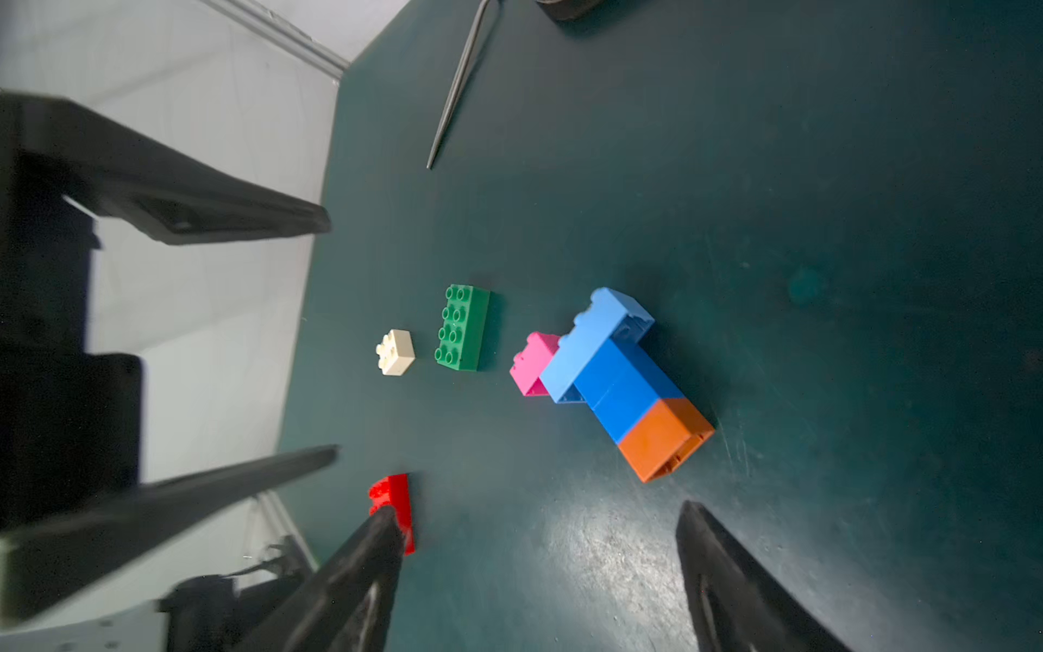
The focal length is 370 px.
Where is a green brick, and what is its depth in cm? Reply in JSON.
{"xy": [465, 311], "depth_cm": 29.4}
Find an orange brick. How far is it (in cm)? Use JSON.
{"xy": [671, 431], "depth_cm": 15.8}
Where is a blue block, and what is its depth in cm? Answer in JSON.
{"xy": [621, 383], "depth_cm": 17.7}
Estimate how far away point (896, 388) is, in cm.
13.8
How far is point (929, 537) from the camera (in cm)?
12.7
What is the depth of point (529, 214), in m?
0.29
